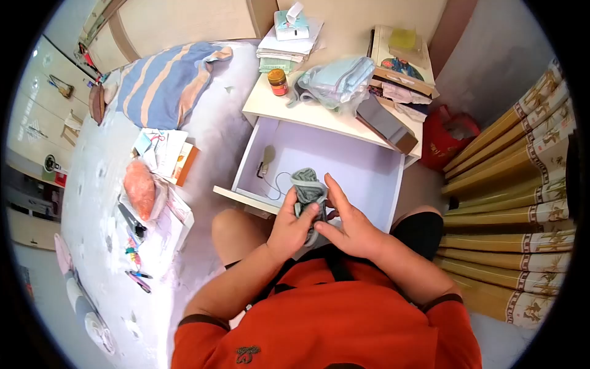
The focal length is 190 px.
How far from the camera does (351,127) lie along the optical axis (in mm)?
414

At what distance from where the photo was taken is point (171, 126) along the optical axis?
0.450 m

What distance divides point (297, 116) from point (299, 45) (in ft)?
0.719

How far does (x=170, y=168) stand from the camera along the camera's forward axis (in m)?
0.407

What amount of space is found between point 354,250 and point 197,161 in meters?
0.415

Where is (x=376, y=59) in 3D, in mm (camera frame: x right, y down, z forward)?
(203, -286, 364)

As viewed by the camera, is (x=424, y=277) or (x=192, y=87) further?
(x=192, y=87)

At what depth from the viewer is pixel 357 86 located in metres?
0.353

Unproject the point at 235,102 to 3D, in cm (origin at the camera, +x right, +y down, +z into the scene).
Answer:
(-16.4, -21.0, 48.8)

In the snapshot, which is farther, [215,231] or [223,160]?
[223,160]

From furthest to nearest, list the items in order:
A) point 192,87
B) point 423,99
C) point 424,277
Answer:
point 192,87
point 423,99
point 424,277

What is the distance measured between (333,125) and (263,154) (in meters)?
0.257

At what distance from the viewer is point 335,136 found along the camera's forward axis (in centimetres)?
55.9

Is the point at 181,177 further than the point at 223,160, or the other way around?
the point at 223,160

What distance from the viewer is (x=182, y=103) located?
46.1cm

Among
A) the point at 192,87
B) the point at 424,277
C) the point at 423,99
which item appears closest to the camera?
the point at 424,277

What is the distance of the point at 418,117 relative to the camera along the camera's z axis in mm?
384

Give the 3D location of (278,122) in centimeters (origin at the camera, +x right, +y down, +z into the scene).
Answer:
(-4.9, -17.9, 60.7)

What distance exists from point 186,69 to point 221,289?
624 millimetres

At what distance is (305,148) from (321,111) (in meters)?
0.163

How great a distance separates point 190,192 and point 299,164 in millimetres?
324

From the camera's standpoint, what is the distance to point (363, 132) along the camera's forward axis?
15.96 inches

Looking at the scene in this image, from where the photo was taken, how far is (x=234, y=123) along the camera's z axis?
1.685 feet
